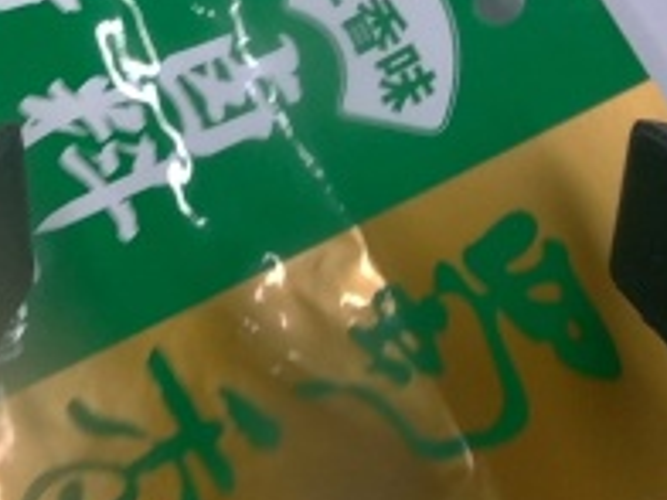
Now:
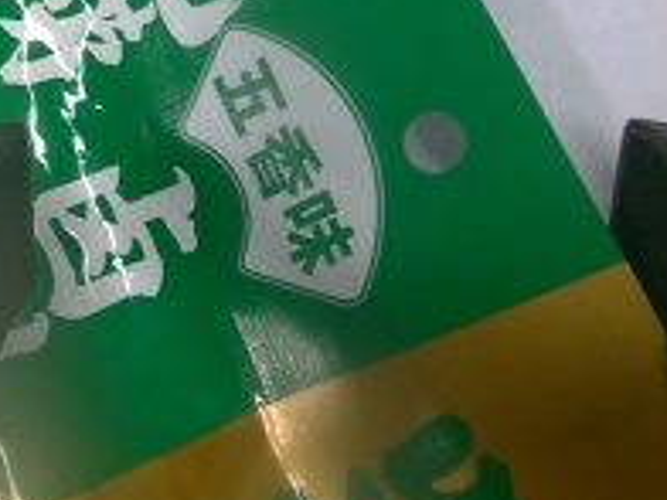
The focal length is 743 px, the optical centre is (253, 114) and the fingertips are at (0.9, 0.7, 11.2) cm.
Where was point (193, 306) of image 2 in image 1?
[298, 145]
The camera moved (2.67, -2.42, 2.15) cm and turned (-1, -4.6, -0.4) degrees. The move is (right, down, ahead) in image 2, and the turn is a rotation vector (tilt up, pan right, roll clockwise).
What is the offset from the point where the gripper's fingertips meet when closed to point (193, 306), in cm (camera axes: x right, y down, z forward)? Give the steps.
Match in image 1: (298, 145)
Lens distortion: small
Without the rotation = (298, 145) rotated by (1, 4.6, 0.4) degrees = (358, 133)
Disparity in y = 133 - 306 = -173 px
Pixels from centre = 133 - 114 = 19 px
Depth = (focal length × move down - pixels from centre × move ahead) / disparity = (743 × (-2.42) - 19 × 2.15) / (-173) = (-1798.06 - 40.85) / (-173) = -1838.91 / (-173) = 10.6 cm
Right of the camera = (x - centre x) × depth / focal length = (193 - 253) × 10.6 / 743 = -0.9 cm
Down from the camera = (y - centre y) × depth / focal length = (306 - 114) × 10.6 / 743 = 2.7 cm
From the fingertips = (right, down, depth) - fingertips = (-0.9, 2.7, 10.6) - (0.9, 0.7, 11.2) = (-1.8, 2.0, -0.6) cm
Between the fingers? no
